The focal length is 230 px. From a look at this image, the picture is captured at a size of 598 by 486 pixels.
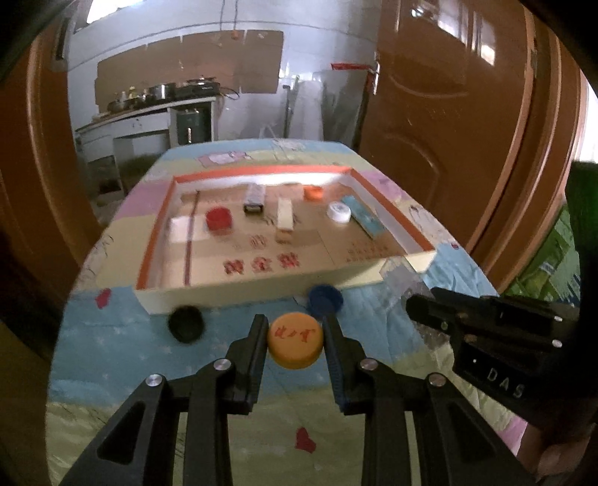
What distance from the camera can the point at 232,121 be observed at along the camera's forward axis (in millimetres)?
1702

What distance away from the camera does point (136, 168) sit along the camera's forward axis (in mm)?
1494

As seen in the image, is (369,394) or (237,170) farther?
(237,170)

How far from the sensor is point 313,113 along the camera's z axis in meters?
1.237

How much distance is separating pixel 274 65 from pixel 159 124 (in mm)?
1103

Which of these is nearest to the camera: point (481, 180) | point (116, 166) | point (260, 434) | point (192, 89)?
point (260, 434)

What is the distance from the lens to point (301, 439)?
0.383 ft

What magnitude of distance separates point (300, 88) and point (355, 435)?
1.587 meters

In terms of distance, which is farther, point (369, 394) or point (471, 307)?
point (471, 307)

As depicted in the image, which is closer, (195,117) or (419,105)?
(419,105)

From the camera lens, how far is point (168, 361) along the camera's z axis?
0.142 metres

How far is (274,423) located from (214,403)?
92mm

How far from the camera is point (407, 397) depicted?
63mm

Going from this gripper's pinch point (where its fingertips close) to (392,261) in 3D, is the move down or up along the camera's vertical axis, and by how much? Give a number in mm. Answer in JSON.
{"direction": "up", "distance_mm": 35}

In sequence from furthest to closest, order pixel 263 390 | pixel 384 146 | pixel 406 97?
pixel 384 146 > pixel 406 97 > pixel 263 390

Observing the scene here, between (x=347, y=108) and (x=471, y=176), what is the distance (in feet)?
3.736

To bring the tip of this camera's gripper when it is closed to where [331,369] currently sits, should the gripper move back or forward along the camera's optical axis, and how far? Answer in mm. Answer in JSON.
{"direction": "back", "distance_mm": 43}

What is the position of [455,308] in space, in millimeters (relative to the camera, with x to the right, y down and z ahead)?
(96, 29, 113)

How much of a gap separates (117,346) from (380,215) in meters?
0.350

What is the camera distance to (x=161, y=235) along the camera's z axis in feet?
0.737

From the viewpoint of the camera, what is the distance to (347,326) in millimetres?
184

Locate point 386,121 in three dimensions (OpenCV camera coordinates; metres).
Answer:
(0.397, -0.617, 0.823)

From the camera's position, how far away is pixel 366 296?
0.209 metres

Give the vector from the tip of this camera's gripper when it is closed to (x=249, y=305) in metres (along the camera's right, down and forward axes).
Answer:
(-0.040, 0.003, 0.060)

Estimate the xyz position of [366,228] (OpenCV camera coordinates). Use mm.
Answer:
(87, -42, 279)

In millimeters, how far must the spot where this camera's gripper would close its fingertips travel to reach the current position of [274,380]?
55

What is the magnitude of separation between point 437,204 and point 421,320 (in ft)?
2.132
